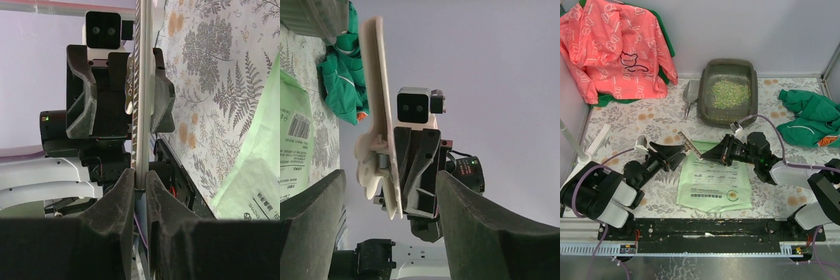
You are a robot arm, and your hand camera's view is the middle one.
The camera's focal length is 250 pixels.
Distance the end effector must still advance to draw level with the clip at (379, 117) in centimetres? No need to be exact.
Answer:
2 centimeters
Determine whether the gripper is lined up with the clip at (379, 117) to a tolerance of 1.4 centimeters. Answer yes or no.
Answer:
no
